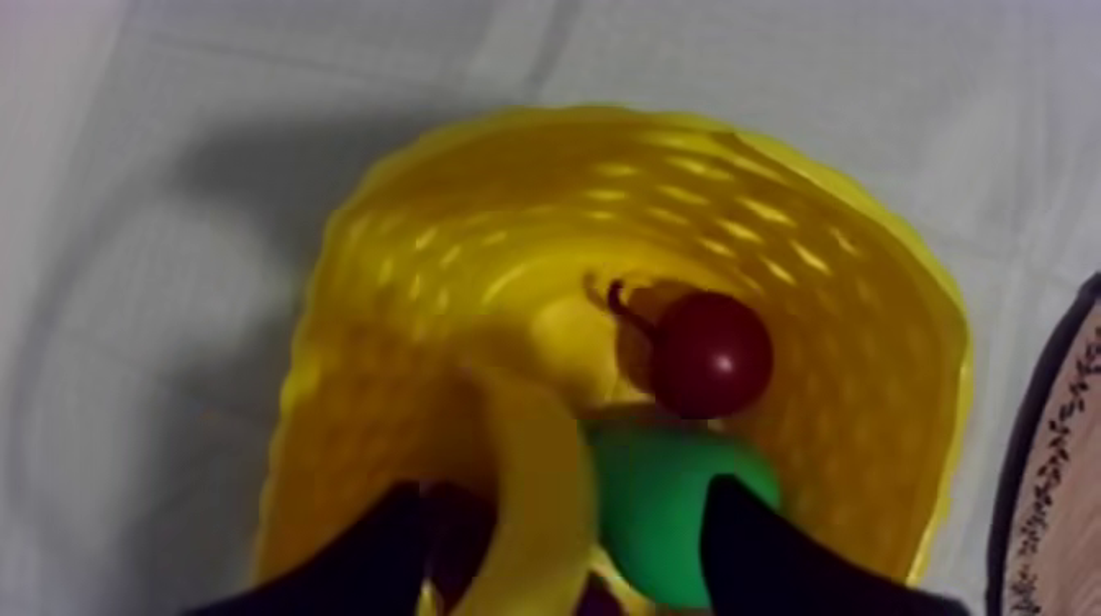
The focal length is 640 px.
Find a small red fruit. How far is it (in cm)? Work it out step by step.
Position in the image: (713, 353)
Edges: (682, 416), (694, 287)
Span in pixels = sqrt((694 - 682)^2 + (416 - 287)^2) = 130 px
Physical span: about 5.1 cm
Distance = focal length * physical span / span in pixels = 640 * 5.1 / 130 = 25.1 cm
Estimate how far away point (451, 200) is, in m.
0.203
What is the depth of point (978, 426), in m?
0.271
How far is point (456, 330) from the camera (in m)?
0.252
